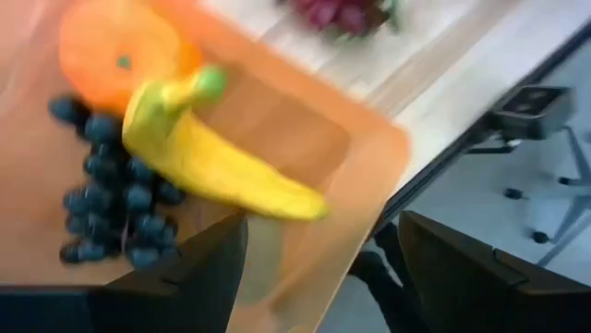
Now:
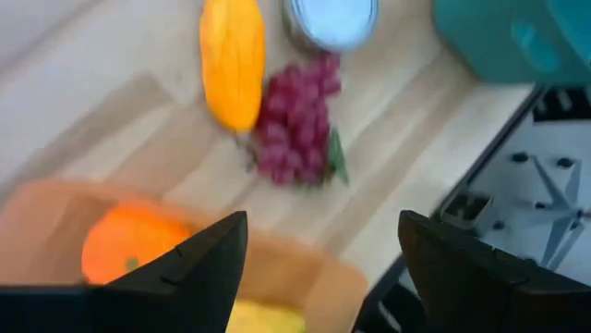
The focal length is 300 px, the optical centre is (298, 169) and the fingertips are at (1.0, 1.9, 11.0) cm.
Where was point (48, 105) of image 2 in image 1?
out of view
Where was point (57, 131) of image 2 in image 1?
out of view
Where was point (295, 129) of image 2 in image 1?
out of view
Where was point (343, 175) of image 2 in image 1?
[395, 24]
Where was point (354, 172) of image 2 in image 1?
[409, 28]
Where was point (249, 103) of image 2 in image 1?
out of view
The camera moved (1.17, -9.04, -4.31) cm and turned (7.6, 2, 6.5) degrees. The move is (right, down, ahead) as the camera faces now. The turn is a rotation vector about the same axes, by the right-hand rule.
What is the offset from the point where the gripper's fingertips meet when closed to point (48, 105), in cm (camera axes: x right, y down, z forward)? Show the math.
Match in image 1: out of view, so can't triangulate
Estimated depth ≈ 22.1 cm
Right of the camera ≈ -18.7 cm
Down from the camera ≈ -4.8 cm
Offset = (right, down, depth) - fingertips = (-18.7, -4.8, 22.1) - (1.0, 1.9, 11.0) = (-19.7, -6.7, 11.1) cm
Between the fingers? no
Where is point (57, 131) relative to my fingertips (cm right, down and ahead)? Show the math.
Match in image 1: out of view, so can't triangulate
Estimated depth ≈ 22.4 cm
Right of the camera ≈ -18.2 cm
Down from the camera ≈ -2.9 cm
Offset = (right, down, depth) - fingertips = (-18.2, -2.9, 22.4) - (1.0, 1.9, 11.0) = (-19.2, -4.8, 11.4) cm
Between the fingers? no
